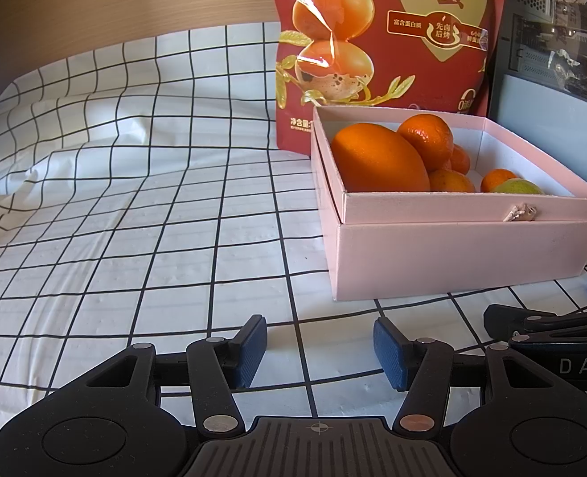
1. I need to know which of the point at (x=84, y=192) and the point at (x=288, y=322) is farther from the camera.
point at (x=84, y=192)
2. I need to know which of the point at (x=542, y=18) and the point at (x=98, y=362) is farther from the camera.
point at (x=542, y=18)
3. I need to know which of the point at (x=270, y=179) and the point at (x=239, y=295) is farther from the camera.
point at (x=270, y=179)
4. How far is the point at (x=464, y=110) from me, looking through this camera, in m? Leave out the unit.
0.320
